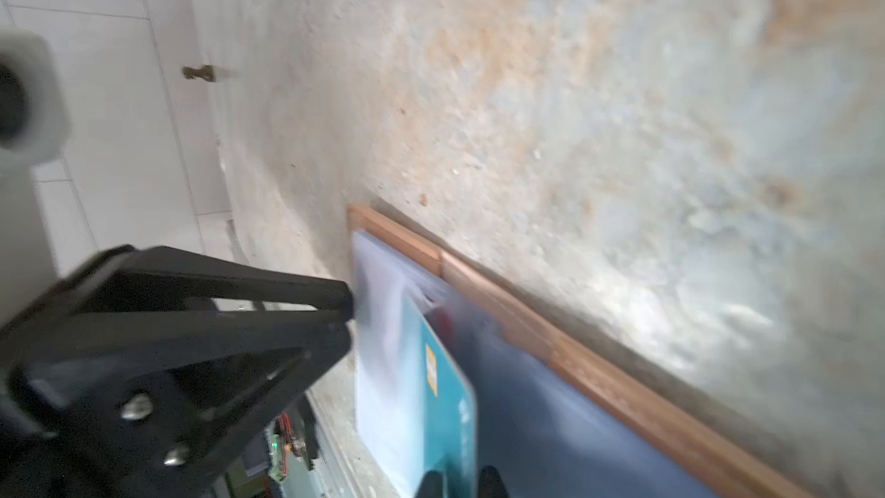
The gripper backs away from the small metal rivet at <137, 408> by moving to the right.
The teal credit card at <447, 391>, when compared with the small metal rivet at <137, 408> in the photo, sits on the right.
Gripper direction (vertical, image) to get away from the teal credit card at <447, 391>: down.
